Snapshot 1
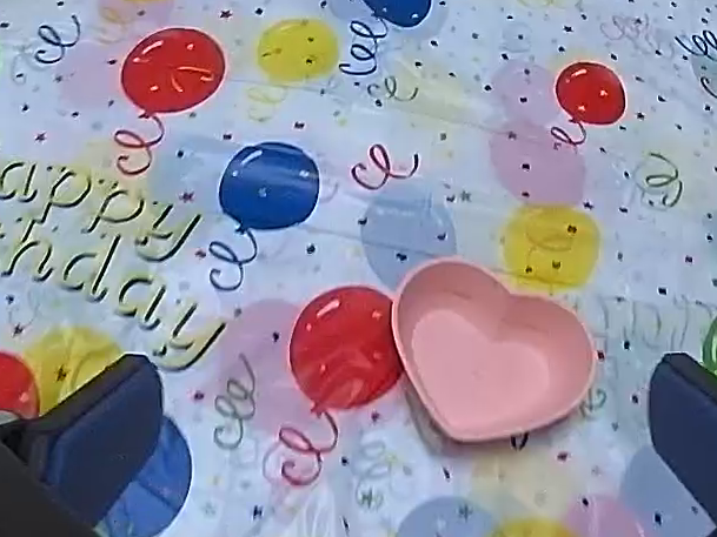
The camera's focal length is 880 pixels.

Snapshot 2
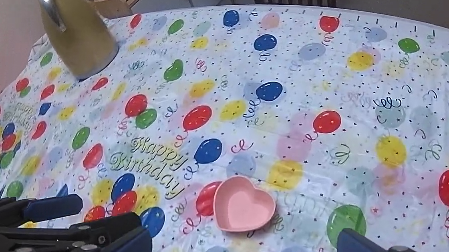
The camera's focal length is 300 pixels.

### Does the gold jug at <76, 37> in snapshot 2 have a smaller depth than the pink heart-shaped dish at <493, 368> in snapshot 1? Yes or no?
no

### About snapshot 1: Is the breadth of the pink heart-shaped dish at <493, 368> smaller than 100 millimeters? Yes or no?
yes

